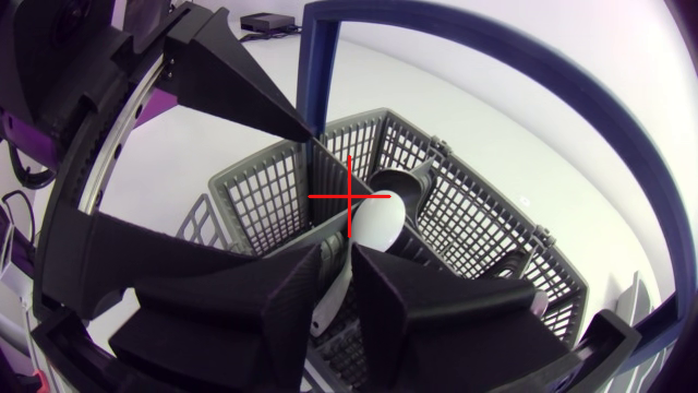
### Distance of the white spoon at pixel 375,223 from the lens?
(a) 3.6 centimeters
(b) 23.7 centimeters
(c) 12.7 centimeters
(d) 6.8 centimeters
(c)

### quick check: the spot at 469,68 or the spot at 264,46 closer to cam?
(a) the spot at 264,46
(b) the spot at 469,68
(b)

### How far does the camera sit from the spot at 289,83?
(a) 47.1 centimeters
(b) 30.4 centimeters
(a)

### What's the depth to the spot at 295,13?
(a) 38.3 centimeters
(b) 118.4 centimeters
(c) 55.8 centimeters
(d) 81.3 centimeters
(d)

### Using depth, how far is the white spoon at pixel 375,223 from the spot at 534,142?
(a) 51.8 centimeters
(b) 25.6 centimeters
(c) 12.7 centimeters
(a)

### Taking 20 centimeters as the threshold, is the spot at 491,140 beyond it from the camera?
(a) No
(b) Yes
(b)

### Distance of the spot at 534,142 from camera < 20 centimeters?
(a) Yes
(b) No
(b)

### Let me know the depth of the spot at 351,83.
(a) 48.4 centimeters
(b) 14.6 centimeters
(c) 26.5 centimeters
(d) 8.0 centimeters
(a)

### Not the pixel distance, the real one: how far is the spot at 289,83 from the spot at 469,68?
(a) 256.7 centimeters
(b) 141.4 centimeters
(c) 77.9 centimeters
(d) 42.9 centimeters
(d)

